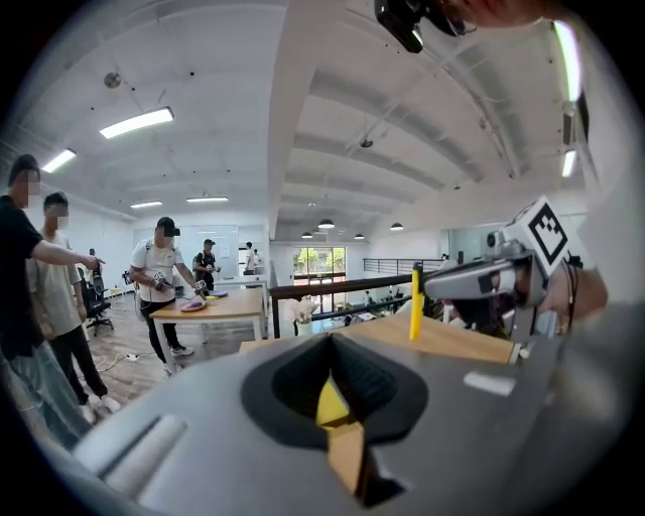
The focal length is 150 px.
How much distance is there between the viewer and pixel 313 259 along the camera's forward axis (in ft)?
21.54

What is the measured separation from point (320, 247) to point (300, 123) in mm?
4748

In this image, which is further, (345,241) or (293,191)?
(345,241)

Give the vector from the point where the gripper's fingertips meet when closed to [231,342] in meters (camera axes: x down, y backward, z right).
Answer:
(1.197, -1.744, -1.394)

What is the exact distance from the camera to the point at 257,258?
5.26 metres

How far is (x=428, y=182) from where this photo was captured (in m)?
4.43

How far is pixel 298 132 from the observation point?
2.69m

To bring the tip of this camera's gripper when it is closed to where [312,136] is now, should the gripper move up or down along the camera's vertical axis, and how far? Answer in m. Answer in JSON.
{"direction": "up", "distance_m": 2.754}

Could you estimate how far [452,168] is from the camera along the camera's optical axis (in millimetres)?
3561

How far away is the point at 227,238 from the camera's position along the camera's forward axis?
4.63m

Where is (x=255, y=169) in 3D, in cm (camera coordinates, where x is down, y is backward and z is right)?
(-250.2, -376.2, -200.0)

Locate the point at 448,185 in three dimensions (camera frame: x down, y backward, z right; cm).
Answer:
(-279.2, -464.5, 481.1)

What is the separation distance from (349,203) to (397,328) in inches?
224.55

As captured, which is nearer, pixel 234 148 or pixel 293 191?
pixel 234 148

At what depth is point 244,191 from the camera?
15.325 ft

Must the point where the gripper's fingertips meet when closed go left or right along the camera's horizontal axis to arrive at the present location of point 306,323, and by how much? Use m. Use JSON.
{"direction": "left", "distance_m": 0.080}

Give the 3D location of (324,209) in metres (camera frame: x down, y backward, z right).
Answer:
(-2.041, -6.245, -0.068)

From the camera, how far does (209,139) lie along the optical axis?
2.23 metres

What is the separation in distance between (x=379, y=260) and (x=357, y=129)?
5.51m

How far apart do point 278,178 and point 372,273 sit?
6.35 m

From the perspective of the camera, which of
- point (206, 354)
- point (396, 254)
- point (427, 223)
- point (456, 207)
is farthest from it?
point (396, 254)

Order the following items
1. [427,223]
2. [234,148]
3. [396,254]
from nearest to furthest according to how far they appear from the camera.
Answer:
[234,148] < [427,223] < [396,254]

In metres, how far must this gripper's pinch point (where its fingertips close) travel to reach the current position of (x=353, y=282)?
1.07

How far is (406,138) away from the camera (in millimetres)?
2703

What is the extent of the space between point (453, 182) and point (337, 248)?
548.5 cm

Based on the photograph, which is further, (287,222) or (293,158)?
(287,222)

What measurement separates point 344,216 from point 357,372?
6.95 m
